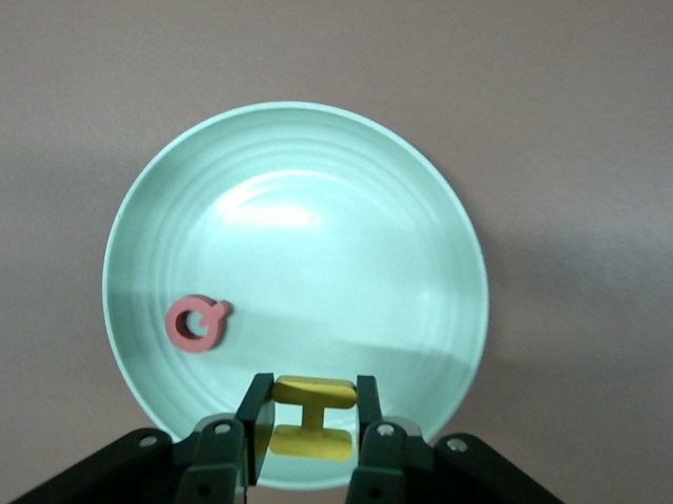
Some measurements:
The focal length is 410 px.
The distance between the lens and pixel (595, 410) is 221 millimeters.
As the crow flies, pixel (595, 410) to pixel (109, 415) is 287 millimeters.
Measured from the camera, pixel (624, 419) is 220 millimeters away.
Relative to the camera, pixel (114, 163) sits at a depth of 238 millimeters.
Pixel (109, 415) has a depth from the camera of 255 millimeters.
